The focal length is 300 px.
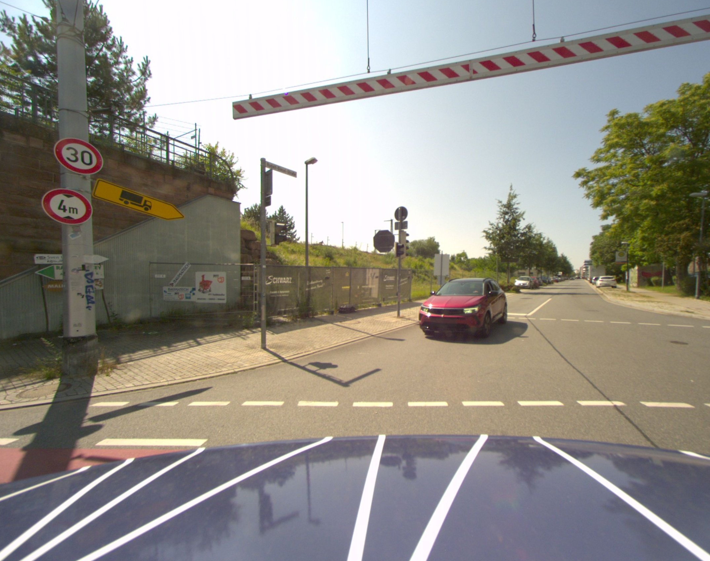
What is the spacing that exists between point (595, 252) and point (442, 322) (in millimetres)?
66634

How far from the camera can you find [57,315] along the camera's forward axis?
9115 millimetres

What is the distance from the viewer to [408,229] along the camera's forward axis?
11.8 m

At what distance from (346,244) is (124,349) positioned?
1525 inches

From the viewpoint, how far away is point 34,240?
350 inches

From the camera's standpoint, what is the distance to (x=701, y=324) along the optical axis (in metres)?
8.96

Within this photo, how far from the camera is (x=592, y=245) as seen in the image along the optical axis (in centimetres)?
5494

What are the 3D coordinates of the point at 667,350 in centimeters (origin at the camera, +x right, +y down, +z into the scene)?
(720, 160, 624)

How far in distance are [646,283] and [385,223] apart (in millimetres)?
40108

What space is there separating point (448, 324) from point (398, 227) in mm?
5234

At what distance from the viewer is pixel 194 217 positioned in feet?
40.2

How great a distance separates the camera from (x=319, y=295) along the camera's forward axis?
39.6 feet

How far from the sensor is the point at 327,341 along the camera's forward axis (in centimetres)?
845

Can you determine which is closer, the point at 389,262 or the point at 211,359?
the point at 211,359

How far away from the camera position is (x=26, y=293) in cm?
864

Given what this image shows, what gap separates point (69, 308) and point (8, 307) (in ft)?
3.65

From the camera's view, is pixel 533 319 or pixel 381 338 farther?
pixel 533 319

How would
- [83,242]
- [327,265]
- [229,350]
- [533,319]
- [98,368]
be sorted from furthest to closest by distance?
[327,265] > [533,319] > [83,242] > [229,350] > [98,368]

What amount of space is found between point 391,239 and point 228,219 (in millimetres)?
6976

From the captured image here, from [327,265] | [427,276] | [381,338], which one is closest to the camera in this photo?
[381,338]

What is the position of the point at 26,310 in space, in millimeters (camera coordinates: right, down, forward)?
(-8387, 787, 8651)

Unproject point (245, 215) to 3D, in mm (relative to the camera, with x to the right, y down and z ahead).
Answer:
(-16012, -9804, 47355)

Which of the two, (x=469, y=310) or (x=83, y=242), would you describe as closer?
(x=469, y=310)
